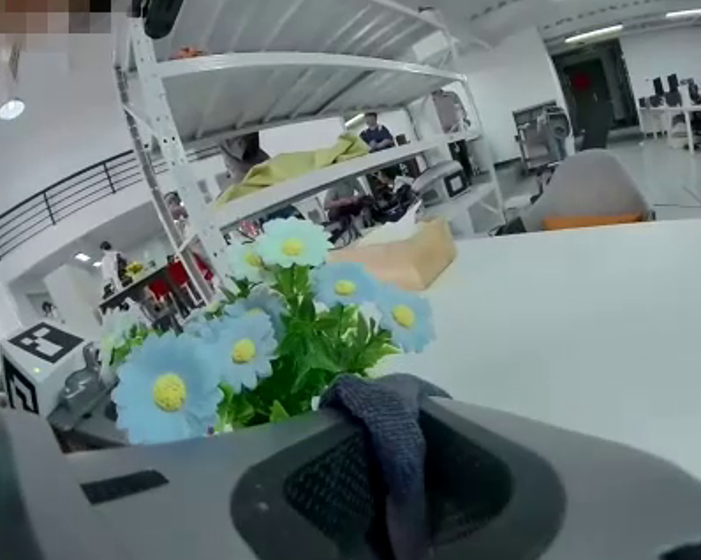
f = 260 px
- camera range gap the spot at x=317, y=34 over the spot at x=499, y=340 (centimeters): 98.1
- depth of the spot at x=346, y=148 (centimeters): 92.5
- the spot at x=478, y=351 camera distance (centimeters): 23.4
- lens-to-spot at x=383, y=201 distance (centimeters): 154.4
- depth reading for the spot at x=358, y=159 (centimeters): 91.9
